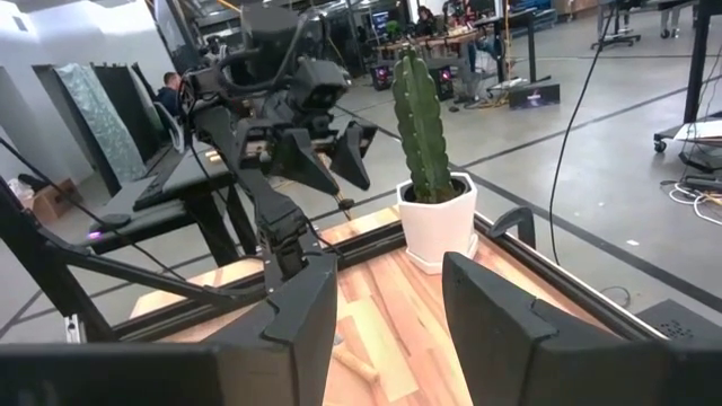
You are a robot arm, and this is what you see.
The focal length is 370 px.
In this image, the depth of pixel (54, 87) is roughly 440.0 cm.
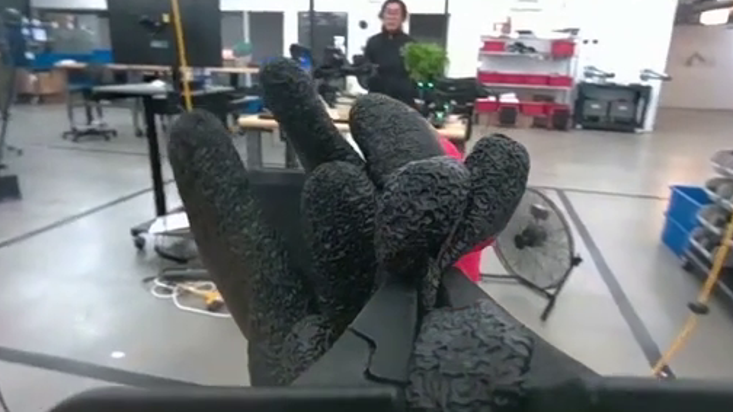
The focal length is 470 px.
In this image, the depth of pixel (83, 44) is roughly 605.4 cm.
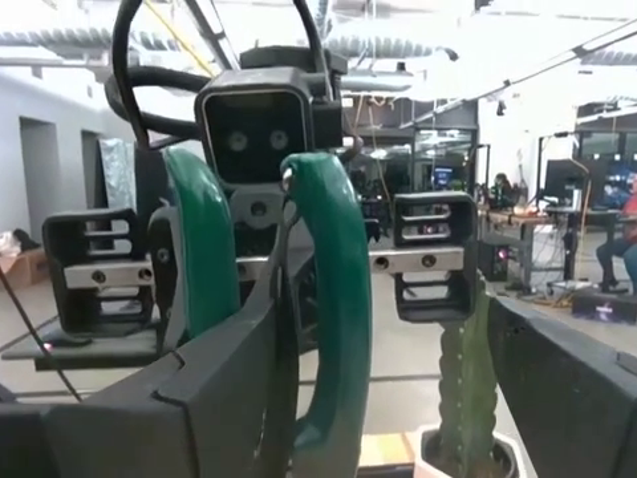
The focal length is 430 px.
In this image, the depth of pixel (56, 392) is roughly 271.1 cm.
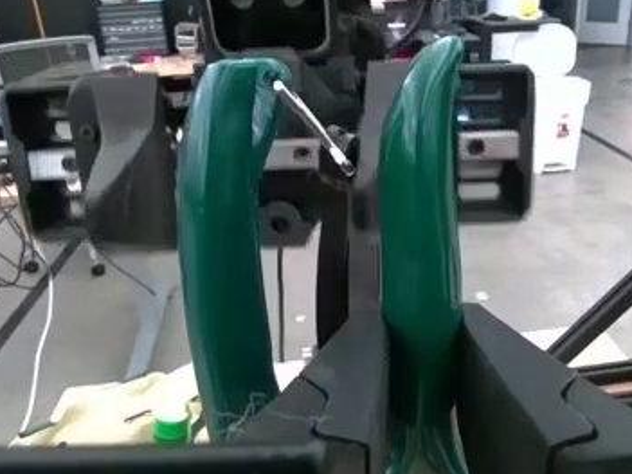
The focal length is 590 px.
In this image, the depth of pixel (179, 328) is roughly 253.4 cm.
